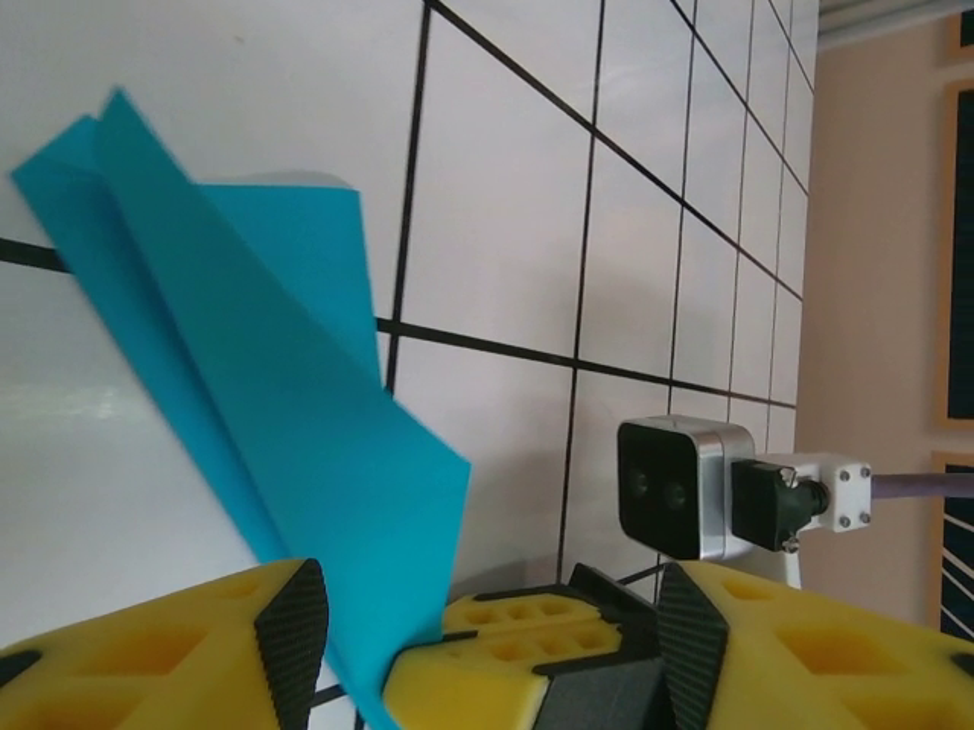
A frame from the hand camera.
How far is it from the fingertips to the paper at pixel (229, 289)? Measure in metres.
Roughly 0.082m.
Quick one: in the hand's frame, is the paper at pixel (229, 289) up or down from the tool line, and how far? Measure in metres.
Up by 0.031m.
